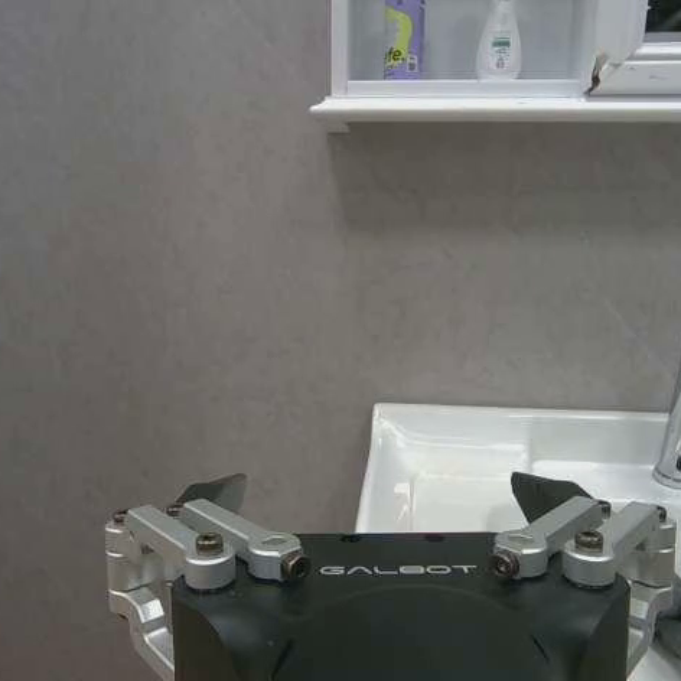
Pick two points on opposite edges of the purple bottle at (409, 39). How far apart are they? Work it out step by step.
Real size: about 4.0 cm
Edge pixels: (388, 39), (424, 40)
Size in pixels = sqrt((424 - 388)^2 + (40 - 39)^2) = 36 px
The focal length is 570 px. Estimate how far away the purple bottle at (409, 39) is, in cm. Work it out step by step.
Depth = focal length * real size / size in pixels = 570 * 4.0 / 36 = 63.3 cm
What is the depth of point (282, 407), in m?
0.837
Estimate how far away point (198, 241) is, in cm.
78.8
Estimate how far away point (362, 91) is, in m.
0.642
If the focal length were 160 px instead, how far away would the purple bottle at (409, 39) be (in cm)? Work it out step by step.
Depth = focal length * real size / size in pixels = 160 * 4.0 / 36 = 17.8 cm
